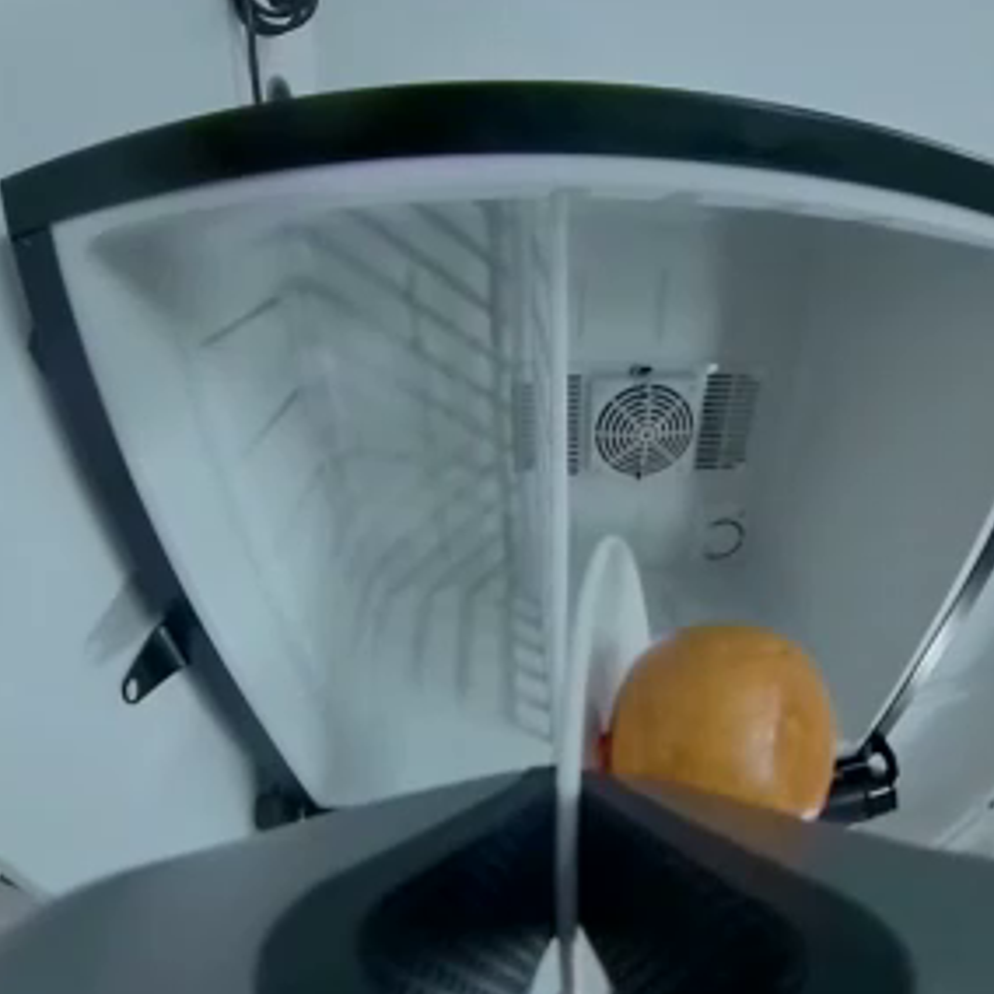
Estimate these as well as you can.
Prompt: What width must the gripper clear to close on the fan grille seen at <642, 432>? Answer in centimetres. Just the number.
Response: 8.1

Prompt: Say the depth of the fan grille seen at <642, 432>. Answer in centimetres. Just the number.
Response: 41.9

